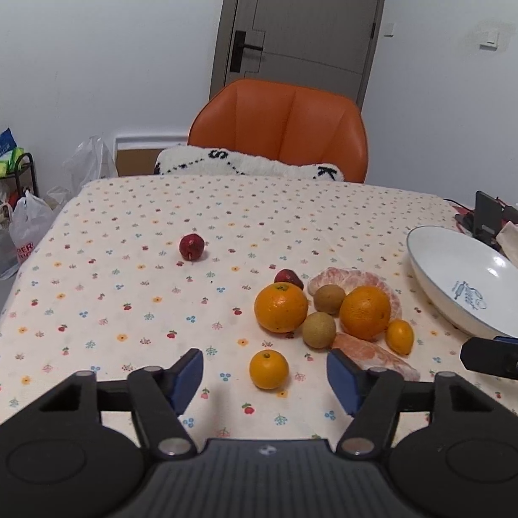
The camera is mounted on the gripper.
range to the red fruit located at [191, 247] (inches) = 11
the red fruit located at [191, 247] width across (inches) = 1
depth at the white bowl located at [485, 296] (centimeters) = 32
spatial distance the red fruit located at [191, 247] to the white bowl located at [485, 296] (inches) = 14
